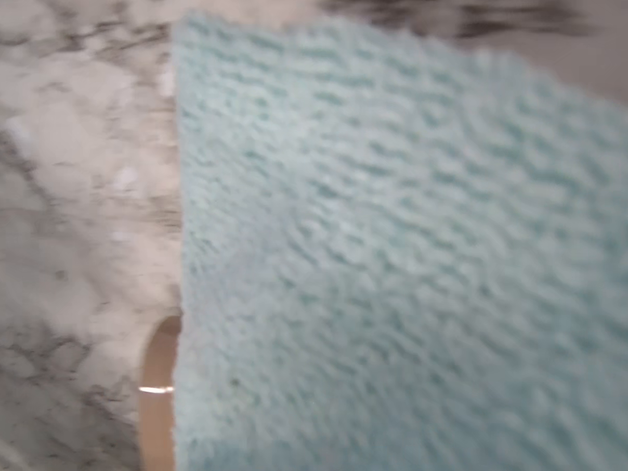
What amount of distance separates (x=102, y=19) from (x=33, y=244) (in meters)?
0.099

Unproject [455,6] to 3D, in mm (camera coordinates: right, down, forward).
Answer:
(37, -56, 95)

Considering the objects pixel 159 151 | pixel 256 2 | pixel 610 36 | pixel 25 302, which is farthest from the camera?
pixel 25 302

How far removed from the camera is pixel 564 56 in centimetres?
8.8

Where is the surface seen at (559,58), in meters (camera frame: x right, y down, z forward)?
(0.062, -0.041, 0.089)

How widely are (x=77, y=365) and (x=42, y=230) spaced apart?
0.062m

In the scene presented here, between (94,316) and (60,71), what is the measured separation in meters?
0.096

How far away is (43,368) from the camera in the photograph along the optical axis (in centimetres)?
17.9

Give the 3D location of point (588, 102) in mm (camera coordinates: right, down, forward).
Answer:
(68, -30, 87)

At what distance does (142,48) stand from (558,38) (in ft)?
0.422

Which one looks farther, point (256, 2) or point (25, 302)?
point (25, 302)

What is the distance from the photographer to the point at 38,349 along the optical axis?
0.584 feet

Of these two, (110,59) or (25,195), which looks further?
(25,195)

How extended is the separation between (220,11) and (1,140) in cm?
12.0

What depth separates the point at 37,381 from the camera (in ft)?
0.601

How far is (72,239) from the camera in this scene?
15.6cm

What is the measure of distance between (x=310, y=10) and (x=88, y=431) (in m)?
0.205

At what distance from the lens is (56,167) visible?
152 mm

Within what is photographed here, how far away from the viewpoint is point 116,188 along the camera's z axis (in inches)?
5.64

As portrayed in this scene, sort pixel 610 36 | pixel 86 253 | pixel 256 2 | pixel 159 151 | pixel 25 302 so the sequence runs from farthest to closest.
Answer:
pixel 25 302 > pixel 86 253 > pixel 159 151 > pixel 256 2 > pixel 610 36

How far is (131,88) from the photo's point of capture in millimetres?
133

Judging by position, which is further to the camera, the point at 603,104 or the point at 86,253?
the point at 86,253

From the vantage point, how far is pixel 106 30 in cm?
13.3
